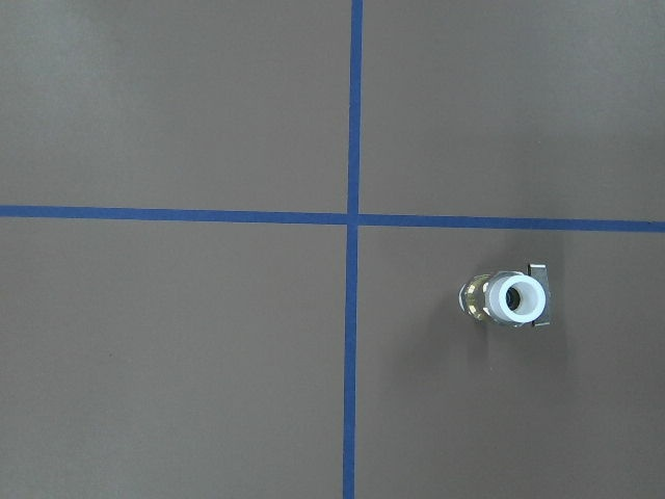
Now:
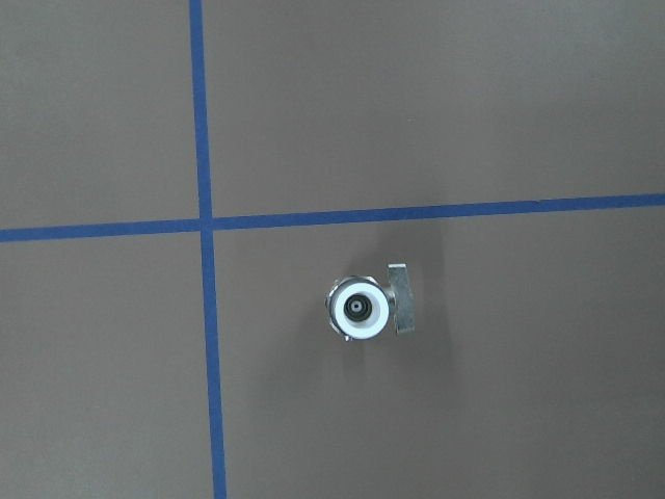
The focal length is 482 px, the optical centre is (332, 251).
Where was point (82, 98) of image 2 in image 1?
[252, 99]
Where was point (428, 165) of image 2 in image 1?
[554, 182]
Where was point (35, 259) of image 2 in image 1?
[198, 238]
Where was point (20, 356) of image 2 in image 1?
[176, 324]
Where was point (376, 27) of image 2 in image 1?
[514, 58]
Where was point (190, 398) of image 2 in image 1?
[327, 376]
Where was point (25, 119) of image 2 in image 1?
[200, 113]
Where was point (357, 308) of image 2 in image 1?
[513, 298]
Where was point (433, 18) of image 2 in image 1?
[564, 53]
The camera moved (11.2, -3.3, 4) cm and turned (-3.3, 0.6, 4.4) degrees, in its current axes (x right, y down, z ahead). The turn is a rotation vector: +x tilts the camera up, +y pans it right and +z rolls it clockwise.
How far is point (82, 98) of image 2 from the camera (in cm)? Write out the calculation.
Same point in image 1: (252, 99)
Lens distortion: small
Without the rotation = (252, 99) rotated by (3.3, -0.6, -4.4) degrees = (232, 75)
Parallax in x = 232 − 82 = 150 px
Pixels from centre = 232 − 332 = -100 px
Depth = (focal length × move right − pixels from centre × move ahead) / parallax = (482 × 11.2 − (-100) × 4) / 150 = (5398.4 − (-400)) / 150 = 5798.4 / 150 = 38.7 cm
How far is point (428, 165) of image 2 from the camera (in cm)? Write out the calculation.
Same point in image 1: (554, 182)
Lens distortion: small
Without the rotation = (554, 182) rotated by (3.3, -0.6, -4.4) degrees = (543, 137)
Parallax in x = 543 − 428 = 115 px
Pixels from centre = 543 − 332 = 211 px
Depth = (focal length × move right − pixels from centre × move ahead) / parallax = (482 × 11.2 − 211 × 4) / 115 = (5398.4 − 844) / 115 = 4554.4 / 115 = 39.6 cm
